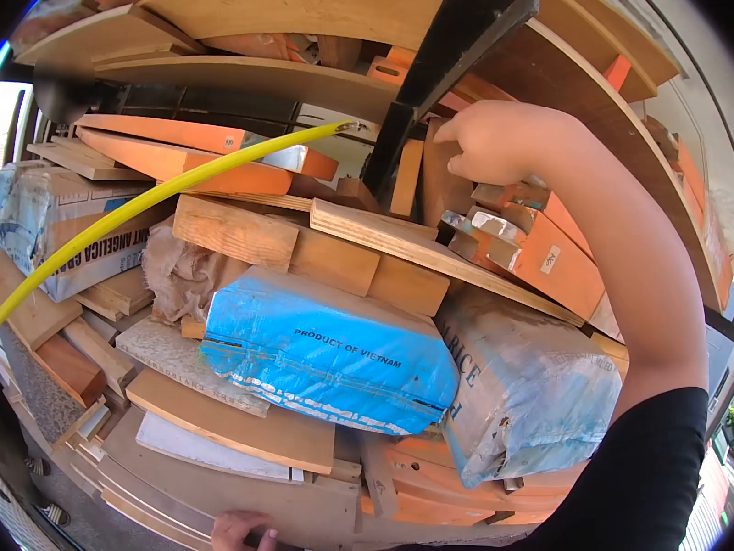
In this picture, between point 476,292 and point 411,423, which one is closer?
point 411,423

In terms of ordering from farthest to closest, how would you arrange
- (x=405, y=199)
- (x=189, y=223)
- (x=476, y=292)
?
1. (x=405, y=199)
2. (x=476, y=292)
3. (x=189, y=223)

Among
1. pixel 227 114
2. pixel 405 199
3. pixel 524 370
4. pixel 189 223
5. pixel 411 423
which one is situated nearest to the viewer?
pixel 524 370

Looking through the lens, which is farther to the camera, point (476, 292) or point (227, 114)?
point (227, 114)

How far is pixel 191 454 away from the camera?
0.308 metres

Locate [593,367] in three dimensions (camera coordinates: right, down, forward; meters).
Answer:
(0.310, 0.121, 0.277)

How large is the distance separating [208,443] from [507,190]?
1.879ft

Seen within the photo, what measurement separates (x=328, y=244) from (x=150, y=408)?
40.7 centimetres

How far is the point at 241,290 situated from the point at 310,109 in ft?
2.029

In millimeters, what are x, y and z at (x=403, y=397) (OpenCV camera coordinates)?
(50, 165, 354)

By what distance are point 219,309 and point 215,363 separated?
0.076m

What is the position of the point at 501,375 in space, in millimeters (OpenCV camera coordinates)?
(157, 115, 286)

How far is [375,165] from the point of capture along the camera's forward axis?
1.954 ft

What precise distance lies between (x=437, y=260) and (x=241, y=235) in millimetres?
244

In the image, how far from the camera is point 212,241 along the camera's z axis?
338mm

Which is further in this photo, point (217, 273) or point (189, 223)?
point (217, 273)

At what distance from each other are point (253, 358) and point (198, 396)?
157 millimetres

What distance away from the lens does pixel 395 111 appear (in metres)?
0.488

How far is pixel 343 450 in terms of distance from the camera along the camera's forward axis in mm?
488

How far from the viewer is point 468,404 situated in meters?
0.320

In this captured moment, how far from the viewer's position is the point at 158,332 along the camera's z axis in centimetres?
40.6

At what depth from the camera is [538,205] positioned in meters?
0.269

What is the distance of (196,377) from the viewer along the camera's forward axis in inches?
14.19
